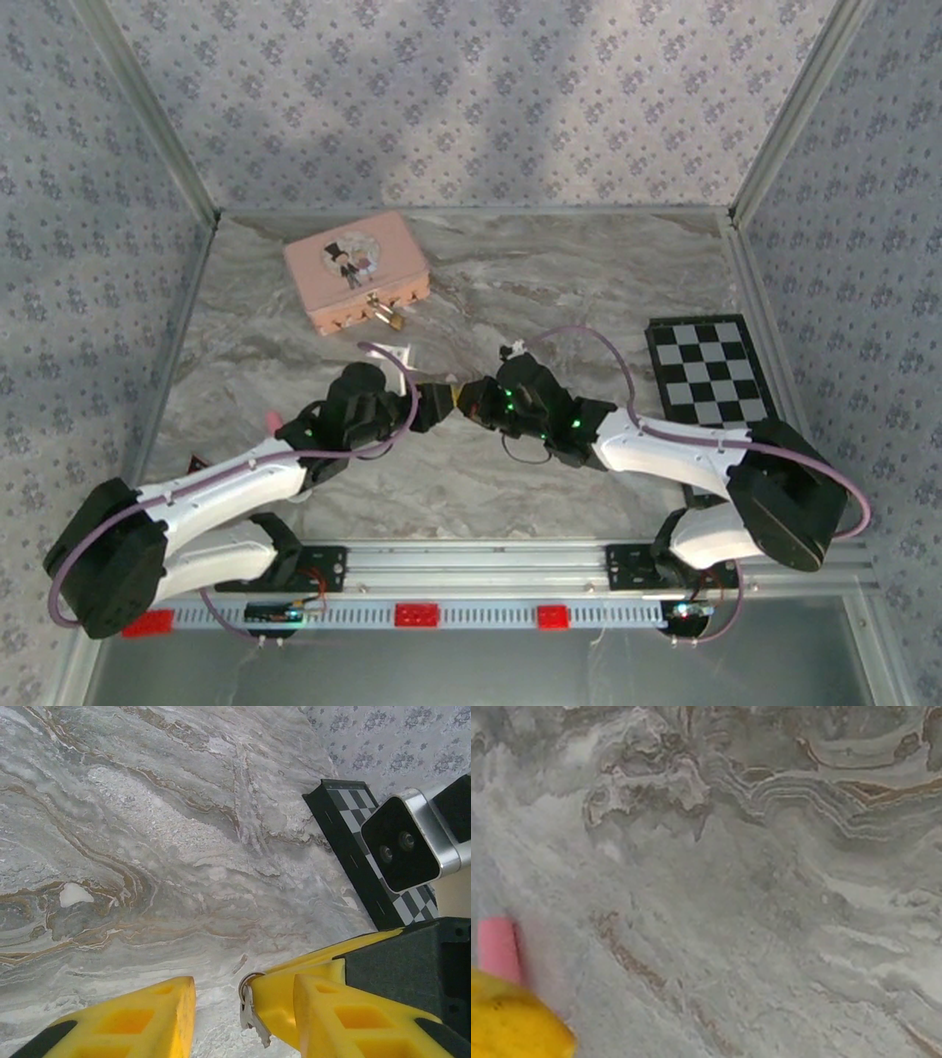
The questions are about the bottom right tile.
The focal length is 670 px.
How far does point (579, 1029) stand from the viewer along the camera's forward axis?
0.356 metres

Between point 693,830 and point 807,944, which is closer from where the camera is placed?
point 807,944

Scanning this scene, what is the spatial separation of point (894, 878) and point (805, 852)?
0.038m

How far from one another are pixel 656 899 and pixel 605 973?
0.187 feet

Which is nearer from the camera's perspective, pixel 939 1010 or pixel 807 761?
pixel 939 1010

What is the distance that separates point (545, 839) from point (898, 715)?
9.40 inches

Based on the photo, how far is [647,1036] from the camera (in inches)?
12.16

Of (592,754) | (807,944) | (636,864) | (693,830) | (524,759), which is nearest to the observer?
(807,944)

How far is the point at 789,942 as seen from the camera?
0.795ft

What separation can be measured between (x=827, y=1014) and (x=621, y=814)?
0.493 ft

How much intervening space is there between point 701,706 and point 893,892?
0.120m

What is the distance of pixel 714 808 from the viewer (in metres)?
0.274

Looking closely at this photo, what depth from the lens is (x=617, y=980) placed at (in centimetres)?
32.9

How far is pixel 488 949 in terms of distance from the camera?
0.404m

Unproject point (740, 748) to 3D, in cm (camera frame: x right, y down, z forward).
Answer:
(1.3, -5.2, 26.3)

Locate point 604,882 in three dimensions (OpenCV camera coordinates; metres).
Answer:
(-0.052, 0.000, 0.338)

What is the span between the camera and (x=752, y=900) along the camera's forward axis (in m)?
0.257

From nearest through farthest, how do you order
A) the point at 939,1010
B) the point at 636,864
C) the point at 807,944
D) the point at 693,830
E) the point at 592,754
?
the point at 939,1010 < the point at 807,944 < the point at 693,830 < the point at 636,864 < the point at 592,754

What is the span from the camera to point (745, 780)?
0.260 metres

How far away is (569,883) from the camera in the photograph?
367mm

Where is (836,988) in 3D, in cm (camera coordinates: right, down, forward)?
(4.3, 3.6, 22.6)

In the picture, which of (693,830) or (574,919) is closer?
(693,830)

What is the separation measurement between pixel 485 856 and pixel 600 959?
165 mm
